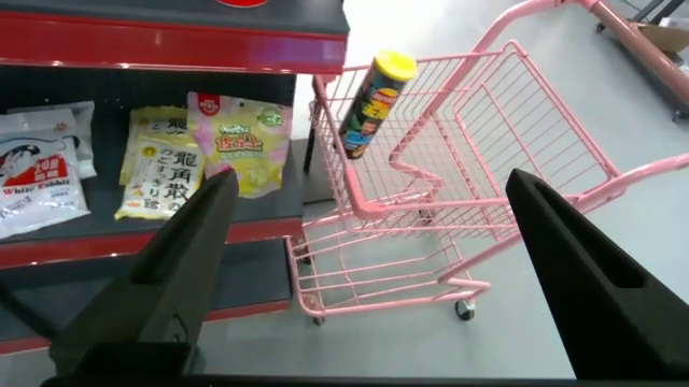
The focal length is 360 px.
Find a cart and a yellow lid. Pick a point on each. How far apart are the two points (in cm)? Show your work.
Cart: pixel (484, 140), depth ≈ 172.9 cm
Yellow lid: pixel (396, 66), depth ≈ 53.2 cm
Offset across the image ≈ 61.2 cm
Depth offset = 172.9 − 53.2 = 119.7 cm
Total distance = √(offset across the image² + depth offset²) = √(61.2² + 119.7²) = 134.4 cm
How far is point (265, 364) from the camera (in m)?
1.010
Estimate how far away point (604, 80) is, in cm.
229.1
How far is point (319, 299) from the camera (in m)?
1.046
